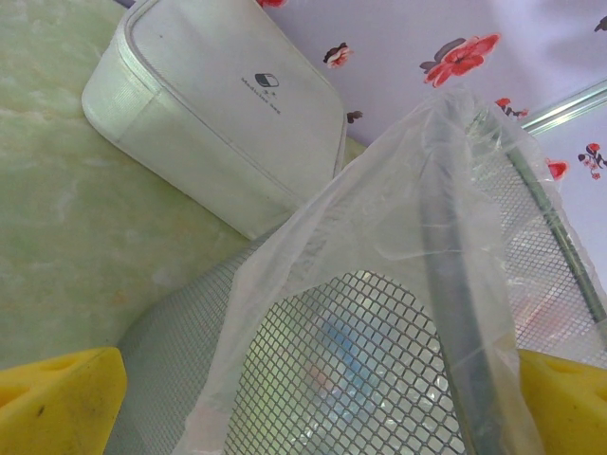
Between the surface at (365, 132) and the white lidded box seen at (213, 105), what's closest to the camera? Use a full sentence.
Weighing the surface at (365, 132) against the white lidded box seen at (213, 105) for camera distance, the nearer is the white lidded box seen at (213, 105).

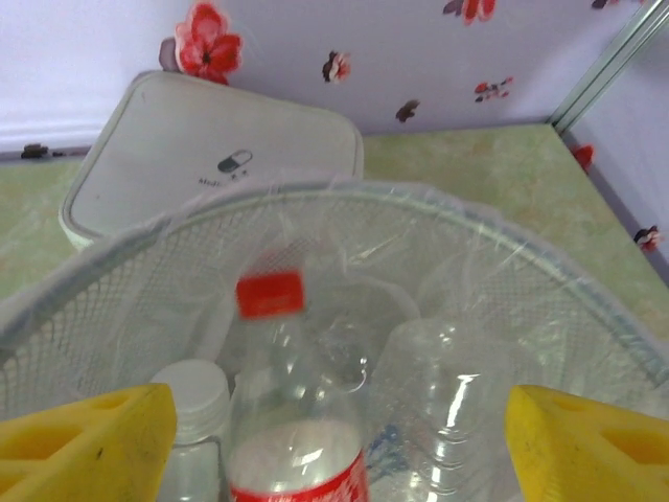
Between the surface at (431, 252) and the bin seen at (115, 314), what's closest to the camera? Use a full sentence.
Weighing the surface at (431, 252) against the bin seen at (115, 314) for camera distance, the nearer is the bin seen at (115, 314).

